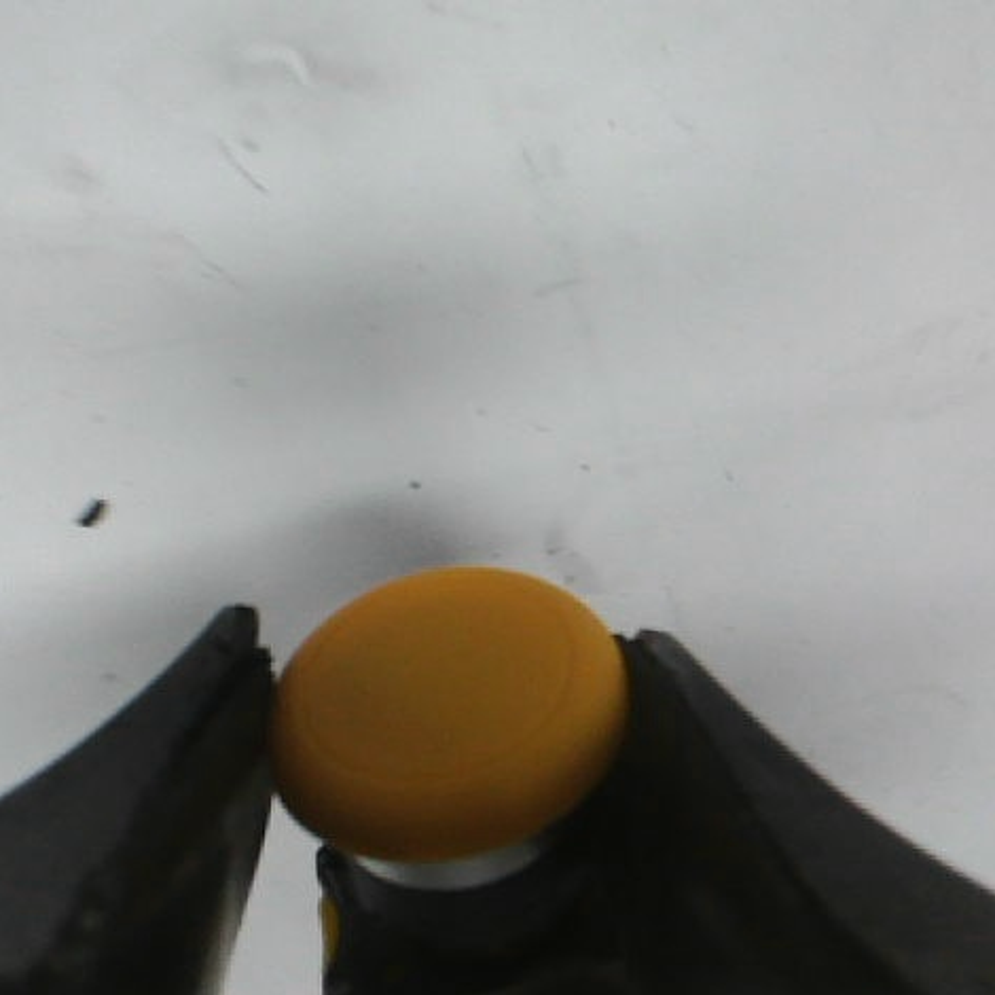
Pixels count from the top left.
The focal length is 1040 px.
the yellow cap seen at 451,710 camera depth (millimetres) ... 107
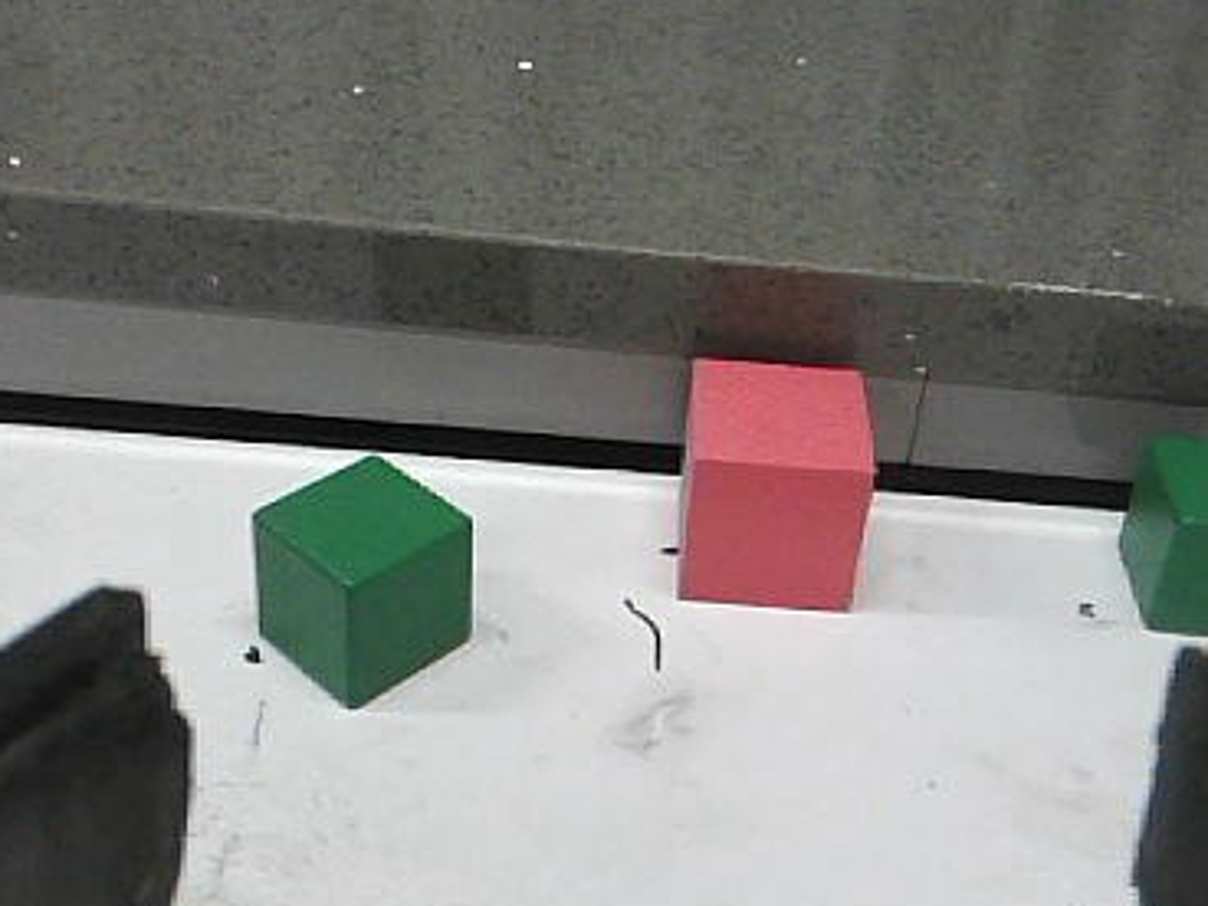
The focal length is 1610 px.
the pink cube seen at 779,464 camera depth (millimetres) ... 511
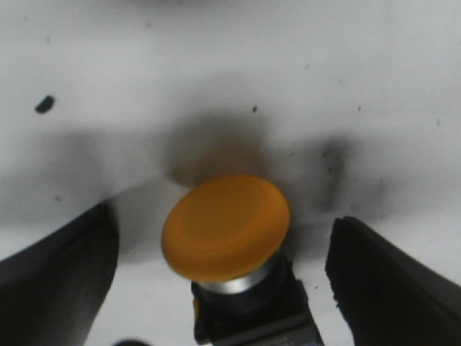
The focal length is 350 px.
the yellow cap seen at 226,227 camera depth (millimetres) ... 98
